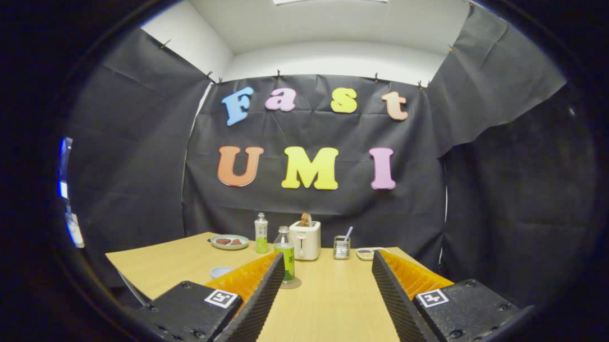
(1) Compare pixel 302,53 with pixel 196,210: which one is closer to the camera?
Solution: Pixel 196,210 is closer to the camera.
(2) Please give distance of pixel 358,122 from pixel 302,53. A rough figure will do.
Solution: Looks like 1.27 metres.
(3) Find the depth of pixel 313,141. A rough figure will do.
Solution: Somewhere near 1.12 metres.
(4) What's the straight distance from pixel 251,194 over to pixel 313,141? A rough figure will do.
Solution: Close to 0.54 metres.
(5) I'm wondering how far pixel 281,108 is from pixel 196,210. A rough figure will do.
Solution: Somewhere around 1.02 metres.
(6) Pixel 281,108 is how far from the camera? A rough figure will do.
Solution: It's 1.22 metres away.
(7) Tell me the distance between the camera and pixel 251,194. A rough figure will do.
Solution: Somewhere near 1.08 metres.
